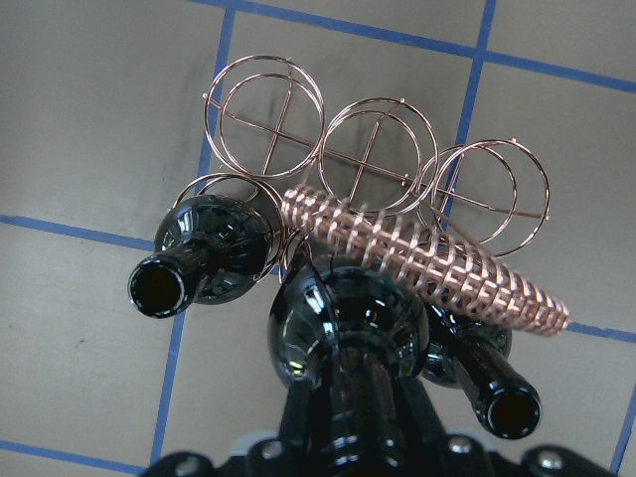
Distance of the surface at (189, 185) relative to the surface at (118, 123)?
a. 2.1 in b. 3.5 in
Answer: b
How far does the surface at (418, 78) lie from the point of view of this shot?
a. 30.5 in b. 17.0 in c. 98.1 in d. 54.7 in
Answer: b
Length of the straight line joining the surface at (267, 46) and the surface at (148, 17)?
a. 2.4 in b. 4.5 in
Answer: b
